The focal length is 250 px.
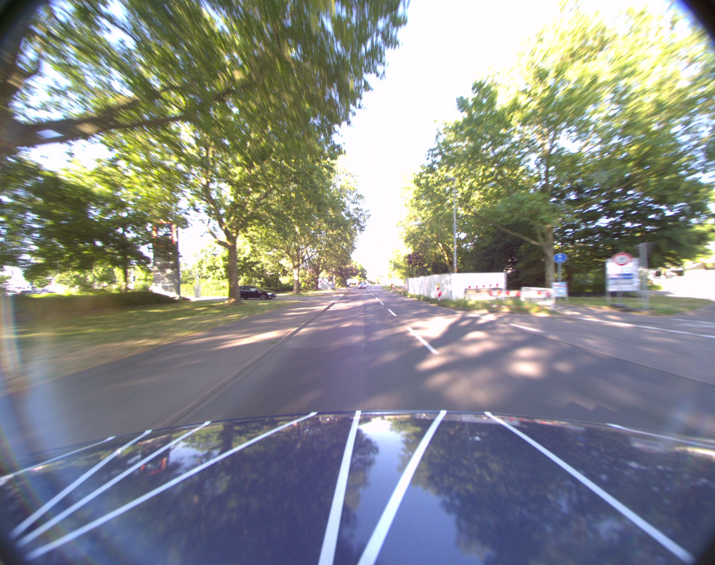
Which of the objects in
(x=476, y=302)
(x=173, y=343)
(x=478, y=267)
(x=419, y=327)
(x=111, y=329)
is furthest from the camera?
(x=478, y=267)

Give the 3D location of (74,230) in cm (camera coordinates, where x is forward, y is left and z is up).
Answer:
(1354, 1536, 295)

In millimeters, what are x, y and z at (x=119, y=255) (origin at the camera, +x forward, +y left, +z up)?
(17441, 16603, 2063)

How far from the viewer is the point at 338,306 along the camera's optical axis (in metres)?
19.1

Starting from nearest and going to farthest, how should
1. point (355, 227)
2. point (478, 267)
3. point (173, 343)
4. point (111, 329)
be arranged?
1. point (173, 343)
2. point (111, 329)
3. point (478, 267)
4. point (355, 227)

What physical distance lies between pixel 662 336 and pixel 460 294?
9444 mm

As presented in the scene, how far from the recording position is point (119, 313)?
15.6 m

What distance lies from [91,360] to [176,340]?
6.56 feet

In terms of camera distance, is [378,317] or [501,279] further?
[501,279]

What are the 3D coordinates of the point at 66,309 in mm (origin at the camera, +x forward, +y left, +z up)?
(13829, 16080, -1304)

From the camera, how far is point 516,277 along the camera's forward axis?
25.9 meters

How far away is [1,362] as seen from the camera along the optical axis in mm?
5253

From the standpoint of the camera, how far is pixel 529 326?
28.5 feet

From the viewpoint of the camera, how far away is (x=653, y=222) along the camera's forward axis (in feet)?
53.9

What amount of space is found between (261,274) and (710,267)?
5709cm

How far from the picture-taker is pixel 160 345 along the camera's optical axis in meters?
6.84

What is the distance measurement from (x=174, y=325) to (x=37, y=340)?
11.9ft

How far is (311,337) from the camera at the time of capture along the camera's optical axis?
8109mm

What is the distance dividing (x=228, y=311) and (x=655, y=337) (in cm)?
1894

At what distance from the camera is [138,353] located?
607 centimetres

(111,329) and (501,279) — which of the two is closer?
(111,329)

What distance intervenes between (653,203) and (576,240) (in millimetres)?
5215

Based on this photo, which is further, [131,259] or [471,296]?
[131,259]
